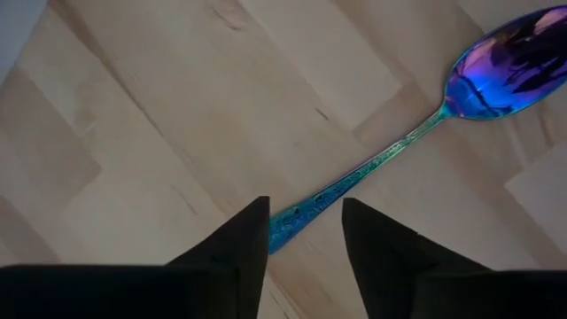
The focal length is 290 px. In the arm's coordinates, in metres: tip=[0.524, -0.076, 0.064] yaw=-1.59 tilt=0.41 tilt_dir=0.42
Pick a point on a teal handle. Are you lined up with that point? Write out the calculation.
Teal handle: at (288, 221)
Where the gripper would land: (322, 196)
Offset right in the image ≈ -0.021 m
Offset up in the image ≈ -0.015 m
Image right, in the arm's axes = (cos(yaw), sin(yaw)) = (cos(-1.59), sin(-1.59)) = (-0.019, -1.000)
Image up, in the arm's axes = (-sin(yaw), cos(yaw)) = (1.000, -0.019)
Move = offset right · image right + offset up · image up = -0.021 · (-0.019, -1.000) + (-0.015) · (1.000, -0.019) = (-0.015, 0.021) m
New position = tip + move = (0.524, -0.076) + (-0.015, 0.021) = (0.509, -0.055) m
Distance to move = √((-0.015)² + 0.021²) = 0.026 m
Lined up (within 0.02 m)? 0.026 ≥ 0.02, so no
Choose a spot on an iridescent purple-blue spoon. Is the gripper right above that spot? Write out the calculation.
Iridescent purple-blue spoon: at (508, 71)
Where the gripper would land: (322, 196)
Offset right in the image ≈ 0.091 m
Offset up in the image ≈ 0.064 m
Image right, in the arm's axes = (cos(yaw), sin(yaw)) = (cos(-1.59), sin(-1.59)) = (-0.019, -1.000)
Image up, in the arm's axes = (-sin(yaw), cos(yaw)) = (1.000, -0.019)
Move = offset right · image right + offset up · image up = 0.091 · (-0.019, -1.000) + 0.064 · (1.000, -0.019) = (0.062, -0.092) m
New position = tip + move = (0.524, -0.076) + (0.062, -0.092) = (0.586, -0.168) m
Distance to move = √(0.062² + (-0.092)²) = 0.111 m
Lined up (within 0.02 m)? 0.111 ≥ 0.02, so no
